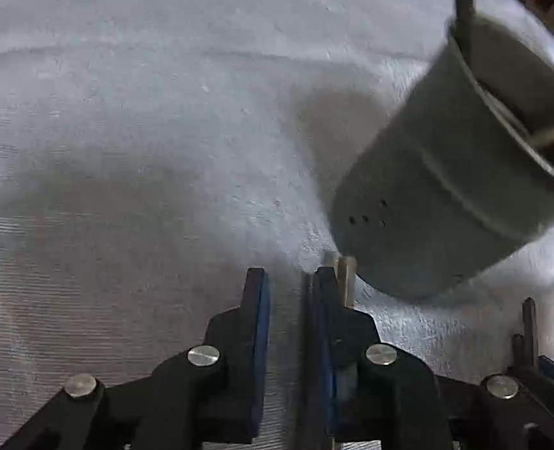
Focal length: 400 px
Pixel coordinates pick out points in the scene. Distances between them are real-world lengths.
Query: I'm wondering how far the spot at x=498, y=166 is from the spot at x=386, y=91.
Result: 150mm.
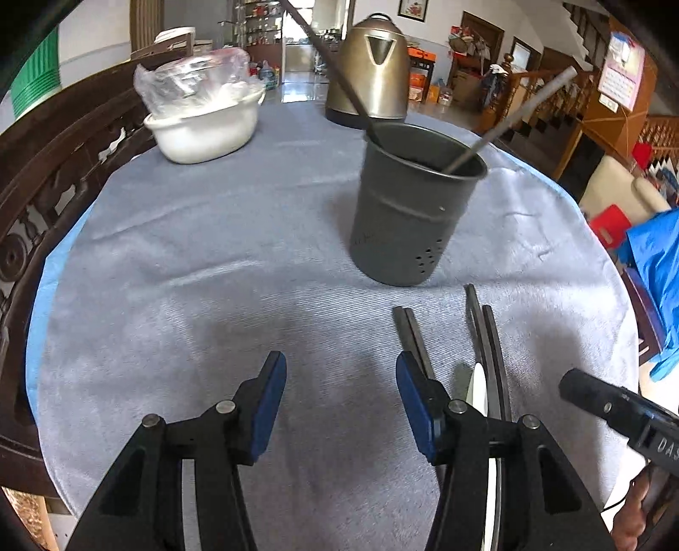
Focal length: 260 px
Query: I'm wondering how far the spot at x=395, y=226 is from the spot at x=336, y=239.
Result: 70mm.
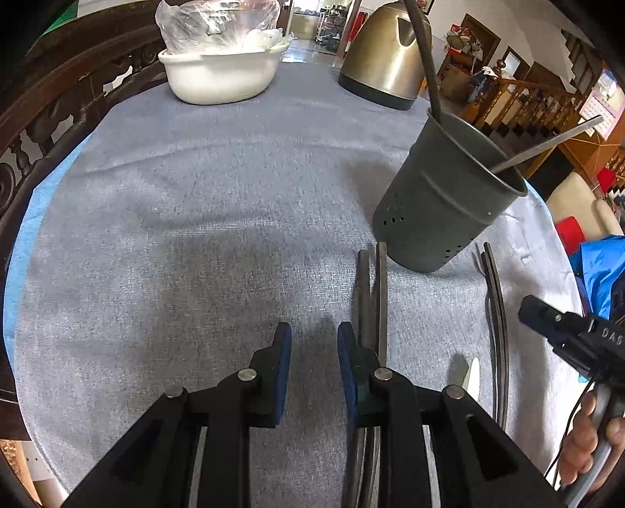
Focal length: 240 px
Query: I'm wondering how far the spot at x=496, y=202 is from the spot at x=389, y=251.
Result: 85mm.
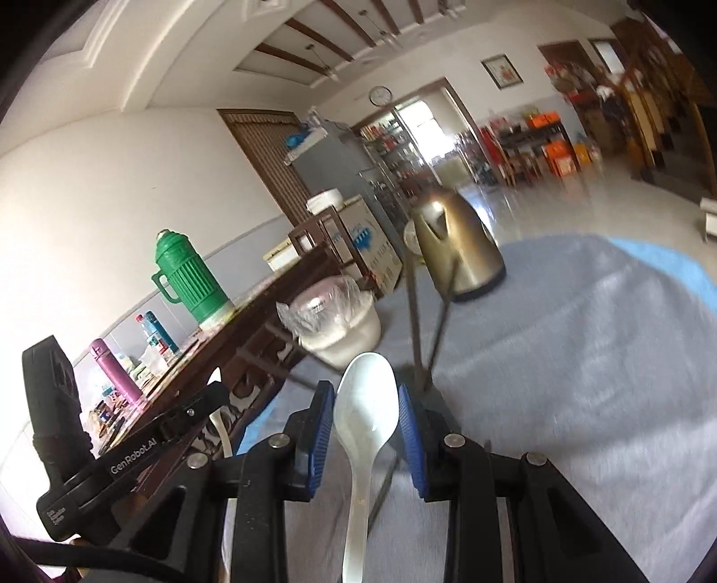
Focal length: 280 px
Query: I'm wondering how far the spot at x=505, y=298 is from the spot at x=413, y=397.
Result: 411mm.
